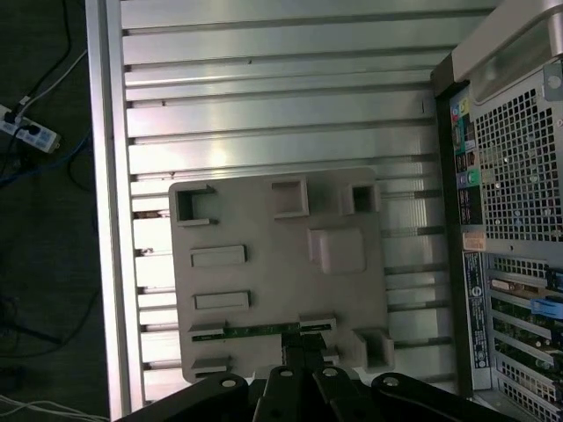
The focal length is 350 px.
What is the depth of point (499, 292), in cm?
32.8
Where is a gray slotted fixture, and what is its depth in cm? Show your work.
Pixel: (278, 250)
Edge pixels: (176, 285), (381, 269)
Apparent size = sqrt((381 - 176)**2 + (285 - 269)**2) = 206 px
Actual size ~ 21.4 cm
Distance from the camera = focal length * actual size / apparent size = 350 * 21.4 / 206 = 36.4 cm
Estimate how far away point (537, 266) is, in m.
0.260
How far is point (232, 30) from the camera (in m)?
0.374
